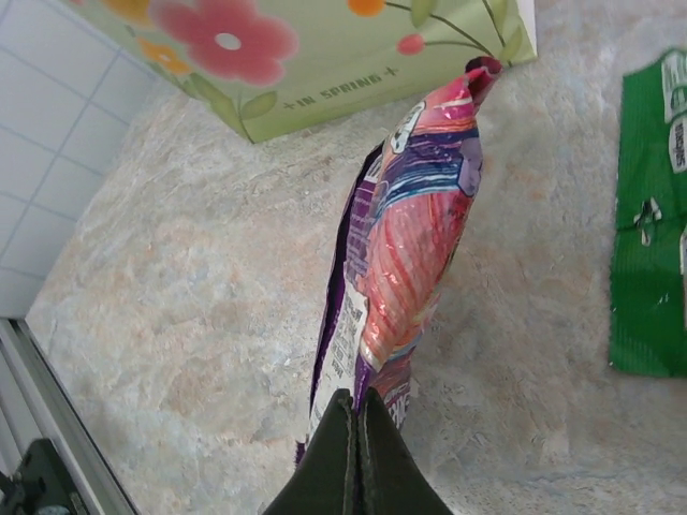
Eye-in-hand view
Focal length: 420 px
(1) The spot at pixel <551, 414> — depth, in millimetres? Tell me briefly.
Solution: In this image, the depth of the spot at pixel <551, 414> is roughly 169 mm.
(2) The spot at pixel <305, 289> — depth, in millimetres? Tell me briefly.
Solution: In this image, the depth of the spot at pixel <305, 289> is roughly 257 mm.
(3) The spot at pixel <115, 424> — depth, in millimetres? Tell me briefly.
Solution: In this image, the depth of the spot at pixel <115, 424> is roughly 313 mm.
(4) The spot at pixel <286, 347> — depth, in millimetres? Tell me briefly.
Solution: In this image, the depth of the spot at pixel <286, 347> is roughly 251 mm.
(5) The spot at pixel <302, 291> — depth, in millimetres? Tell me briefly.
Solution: In this image, the depth of the spot at pixel <302, 291> is roughly 258 mm.
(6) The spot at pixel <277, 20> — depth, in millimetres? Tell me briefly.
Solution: In this image, the depth of the spot at pixel <277, 20> is roughly 197 mm.
